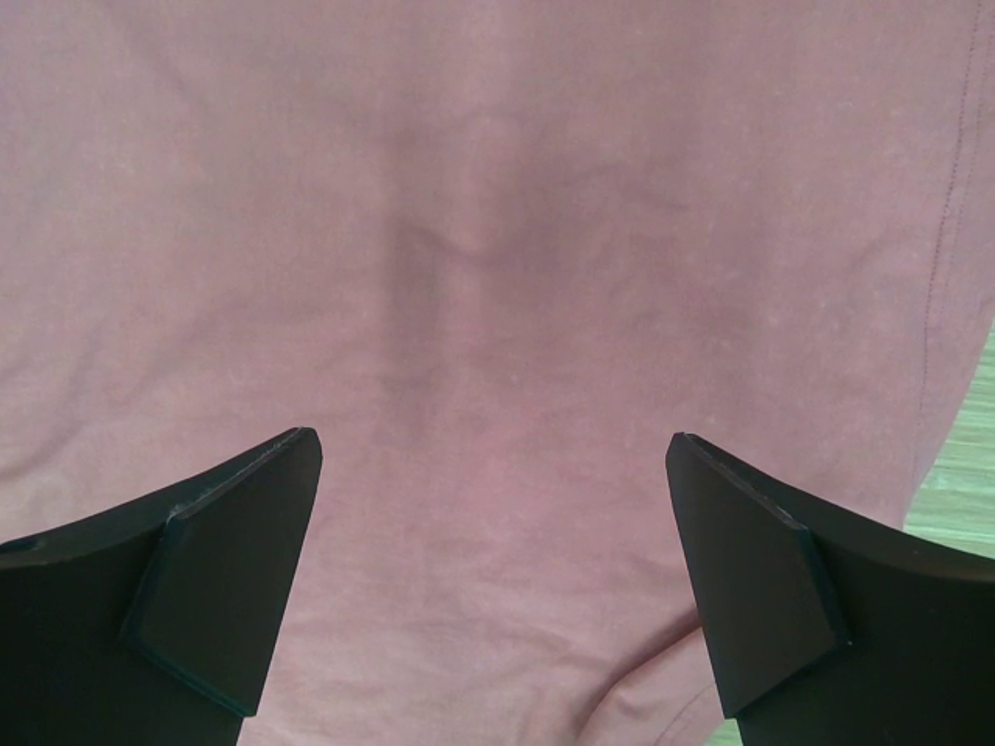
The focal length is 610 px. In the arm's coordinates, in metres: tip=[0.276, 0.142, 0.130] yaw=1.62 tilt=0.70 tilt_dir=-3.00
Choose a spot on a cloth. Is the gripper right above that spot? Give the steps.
Cloth: pixel (502, 244)
Going straight down, the gripper lands at: (514, 365)
Offset right in the image ≈ -0.005 m
Offset up in the image ≈ 0.051 m
Image right, in the arm's axes = (cos(yaw), sin(yaw)) = (cos(1.62), sin(1.62)) = (-0.049, 0.999)
Image up, in the arm's axes = (-sin(yaw), cos(yaw)) = (-0.999, -0.049)
Move = offset right × image right + offset up × image up = -0.005 × (-0.049, 0.999) + 0.051 × (-0.999, -0.049) = (-0.051, -0.007) m
New position = tip + move = (0.276, 0.142) + (-0.051, -0.007) = (0.225, 0.135) m
Distance to move = √((-0.051)² + (-0.007)²) = 0.051 m
Lined up (within 0.02 m)? 0.051 ≥ 0.02, so no
